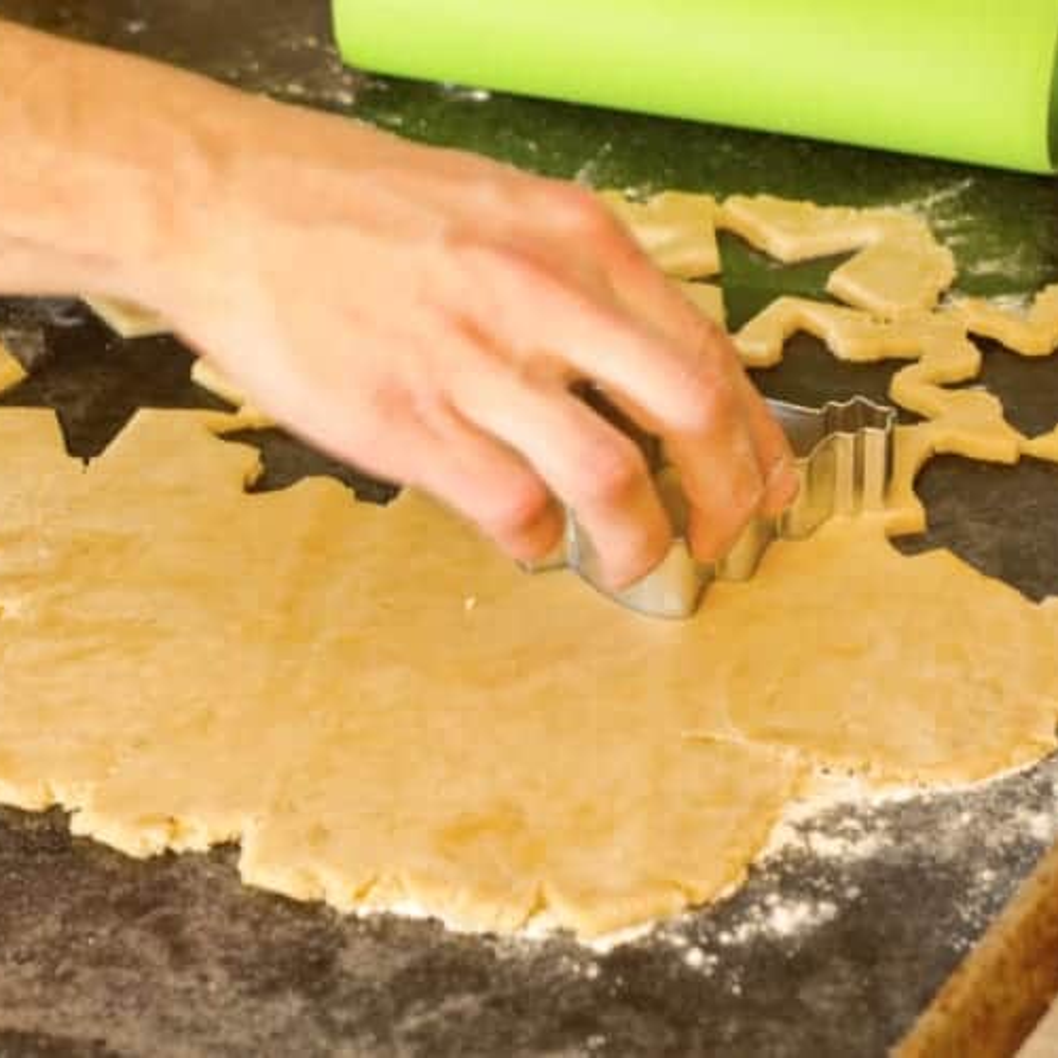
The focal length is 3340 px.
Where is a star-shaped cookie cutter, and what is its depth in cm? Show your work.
Position in the image: (822, 494)
Endpoints: (534, 570), (894, 426)
Span in the image = sqrt((894 - 534)^2 + (570 - 426)^2) = 388 px
Real span ≈ 7.5 cm
Distance = focal length * real span / span in the image = 3340 * 7.5 / 388 = 64.6 cm
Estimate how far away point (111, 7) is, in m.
0.88
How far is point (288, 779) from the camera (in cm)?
58.4
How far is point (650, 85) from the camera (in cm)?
78.0
